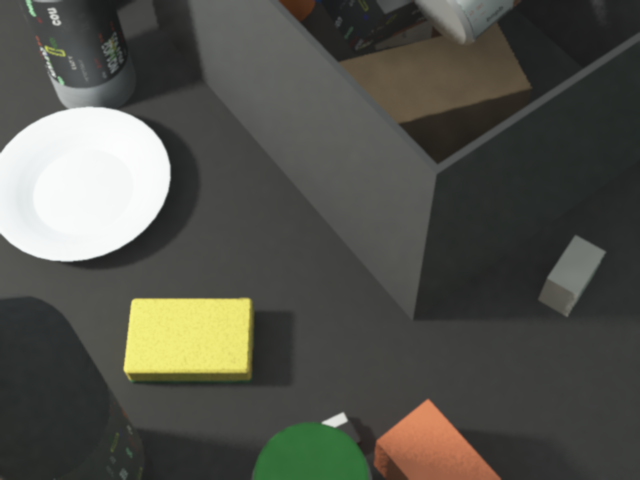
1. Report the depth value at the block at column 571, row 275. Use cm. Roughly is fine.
74
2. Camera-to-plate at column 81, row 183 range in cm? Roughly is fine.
84
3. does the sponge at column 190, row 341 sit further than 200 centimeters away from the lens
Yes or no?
No
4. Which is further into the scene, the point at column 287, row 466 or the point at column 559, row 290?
point at column 559, row 290
